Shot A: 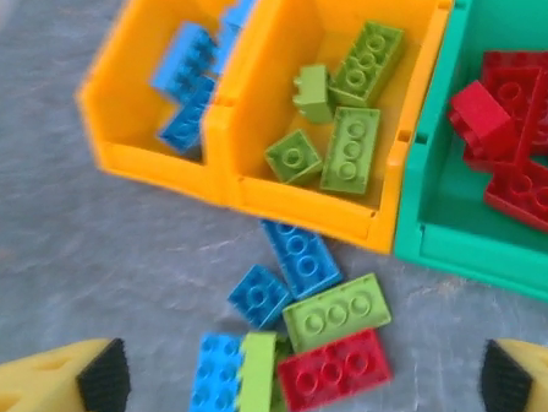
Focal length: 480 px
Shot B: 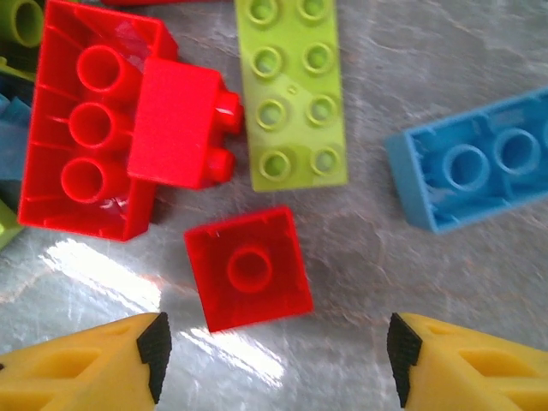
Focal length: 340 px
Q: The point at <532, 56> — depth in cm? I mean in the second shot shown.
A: 11.9 centimetres.
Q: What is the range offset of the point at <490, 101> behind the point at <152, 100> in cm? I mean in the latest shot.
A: 3.5 centimetres.
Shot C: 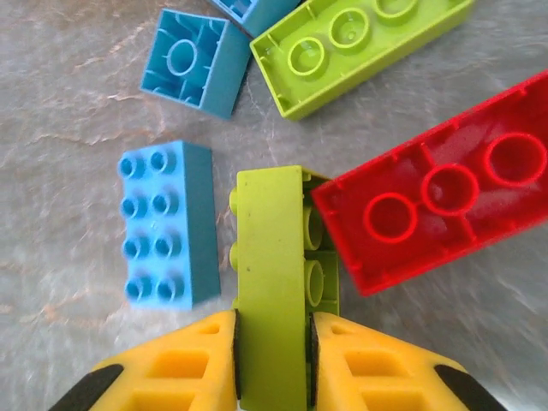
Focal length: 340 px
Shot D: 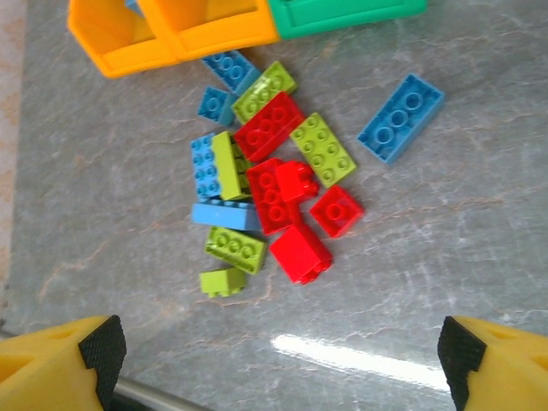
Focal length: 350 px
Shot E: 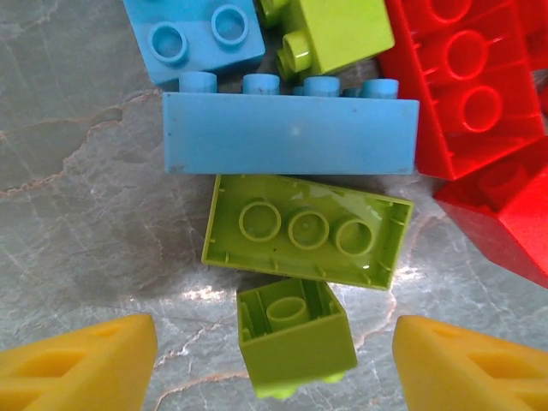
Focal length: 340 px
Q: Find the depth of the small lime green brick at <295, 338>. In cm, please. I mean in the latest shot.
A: 9.3 centimetres.
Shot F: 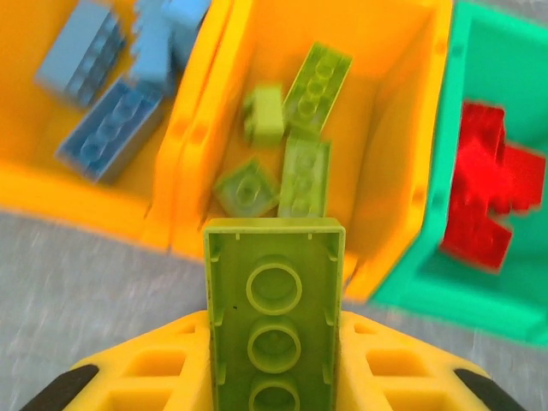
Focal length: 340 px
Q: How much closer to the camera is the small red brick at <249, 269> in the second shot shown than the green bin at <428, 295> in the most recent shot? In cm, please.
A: 9.1 centimetres.
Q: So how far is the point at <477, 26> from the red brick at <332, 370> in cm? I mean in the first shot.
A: 23.6 centimetres.
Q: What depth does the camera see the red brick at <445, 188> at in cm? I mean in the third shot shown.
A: 8.2 centimetres.
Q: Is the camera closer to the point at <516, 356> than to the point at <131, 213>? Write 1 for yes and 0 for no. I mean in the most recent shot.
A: 0
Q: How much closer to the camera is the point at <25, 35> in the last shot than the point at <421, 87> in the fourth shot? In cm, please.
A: 7.3 centimetres.
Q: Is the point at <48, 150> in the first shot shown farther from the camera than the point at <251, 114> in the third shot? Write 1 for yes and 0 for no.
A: 1
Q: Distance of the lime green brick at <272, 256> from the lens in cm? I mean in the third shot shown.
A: 8.4 centimetres.
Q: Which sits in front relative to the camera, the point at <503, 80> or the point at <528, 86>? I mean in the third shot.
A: The point at <528, 86>.
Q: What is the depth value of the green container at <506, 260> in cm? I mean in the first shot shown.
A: 25.1 centimetres.
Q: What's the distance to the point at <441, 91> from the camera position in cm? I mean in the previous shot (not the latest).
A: 9.9 centimetres.
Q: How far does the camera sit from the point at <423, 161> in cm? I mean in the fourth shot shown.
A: 27.3 centimetres.
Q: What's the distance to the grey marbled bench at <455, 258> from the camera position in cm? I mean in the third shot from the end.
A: 25.9 centimetres.
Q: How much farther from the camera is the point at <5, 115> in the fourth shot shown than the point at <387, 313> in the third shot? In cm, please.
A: 51.9 centimetres.
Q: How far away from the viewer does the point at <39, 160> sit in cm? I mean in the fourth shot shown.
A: 54.2 centimetres.
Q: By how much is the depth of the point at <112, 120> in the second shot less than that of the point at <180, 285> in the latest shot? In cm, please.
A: 12.7 centimetres.
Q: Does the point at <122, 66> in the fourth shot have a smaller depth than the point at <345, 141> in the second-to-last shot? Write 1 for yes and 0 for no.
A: 0
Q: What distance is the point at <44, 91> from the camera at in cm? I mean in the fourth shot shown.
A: 54.5 centimetres.
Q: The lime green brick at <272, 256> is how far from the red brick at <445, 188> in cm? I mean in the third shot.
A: 4.6 centimetres.
